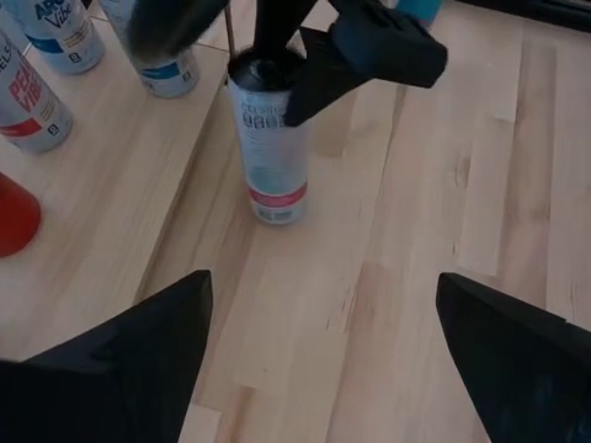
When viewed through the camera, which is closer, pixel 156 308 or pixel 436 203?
pixel 156 308

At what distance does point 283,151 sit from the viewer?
0.30 meters

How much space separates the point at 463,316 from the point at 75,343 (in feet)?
0.27

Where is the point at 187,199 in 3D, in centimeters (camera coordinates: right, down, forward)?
(-10.9, -2.2, 40.6)

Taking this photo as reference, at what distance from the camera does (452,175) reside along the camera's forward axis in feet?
1.41

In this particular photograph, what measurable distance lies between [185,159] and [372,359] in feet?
0.83

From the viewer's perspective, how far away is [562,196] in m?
0.43

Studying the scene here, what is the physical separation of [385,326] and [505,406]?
0.994 feet

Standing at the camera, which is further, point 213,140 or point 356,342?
point 213,140

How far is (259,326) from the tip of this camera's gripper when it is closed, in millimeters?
274

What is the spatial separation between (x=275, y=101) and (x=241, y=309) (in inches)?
7.81

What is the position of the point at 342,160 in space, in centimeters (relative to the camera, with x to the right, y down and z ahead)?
(5.1, -6.5, 42.9)

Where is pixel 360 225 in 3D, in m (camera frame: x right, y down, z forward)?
(0.066, 0.004, 0.406)

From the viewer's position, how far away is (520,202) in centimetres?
42.4

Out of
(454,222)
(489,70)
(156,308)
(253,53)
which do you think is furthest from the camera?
(489,70)

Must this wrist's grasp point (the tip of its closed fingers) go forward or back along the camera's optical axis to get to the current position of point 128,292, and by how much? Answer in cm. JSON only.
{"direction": "forward", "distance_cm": 22.1}

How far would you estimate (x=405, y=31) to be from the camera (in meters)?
0.18

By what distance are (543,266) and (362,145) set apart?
8.82 inches

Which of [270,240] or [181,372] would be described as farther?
[270,240]

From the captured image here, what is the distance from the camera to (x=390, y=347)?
36.8 centimetres

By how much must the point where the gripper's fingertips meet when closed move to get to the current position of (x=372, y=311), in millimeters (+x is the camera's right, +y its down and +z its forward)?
(62, 66, 269)

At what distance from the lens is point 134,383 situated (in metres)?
0.06

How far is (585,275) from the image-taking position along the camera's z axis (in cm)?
40.0

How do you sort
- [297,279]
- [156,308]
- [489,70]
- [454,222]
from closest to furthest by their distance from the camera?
[156,308], [297,279], [454,222], [489,70]

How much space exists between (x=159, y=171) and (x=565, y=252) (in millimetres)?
415

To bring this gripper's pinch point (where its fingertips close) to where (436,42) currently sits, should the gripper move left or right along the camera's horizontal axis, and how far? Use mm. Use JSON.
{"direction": "right", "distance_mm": 58}

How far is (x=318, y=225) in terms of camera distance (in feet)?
1.32
